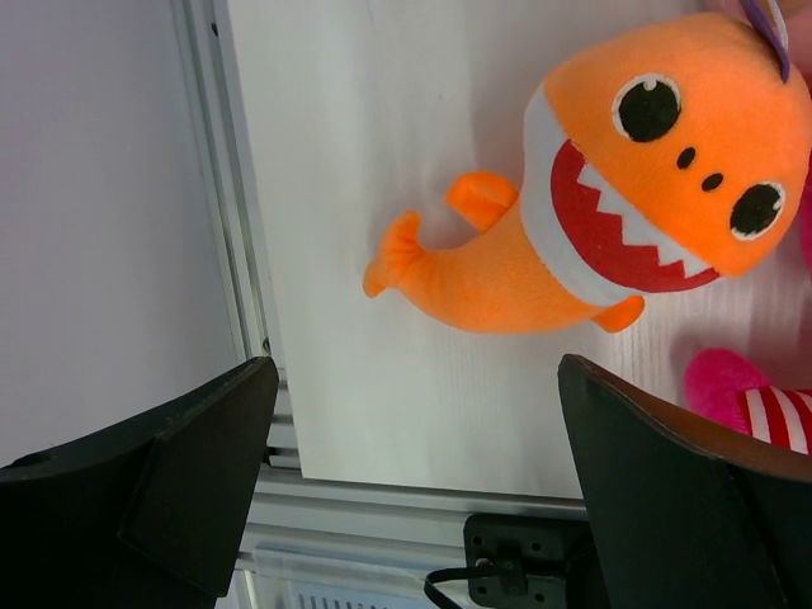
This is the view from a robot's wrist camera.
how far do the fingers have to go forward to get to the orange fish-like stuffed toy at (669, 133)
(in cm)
About 8.2 cm.
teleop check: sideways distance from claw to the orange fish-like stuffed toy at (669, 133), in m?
Maybe 0.091 m right.
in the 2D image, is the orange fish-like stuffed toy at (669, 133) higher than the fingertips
Yes.
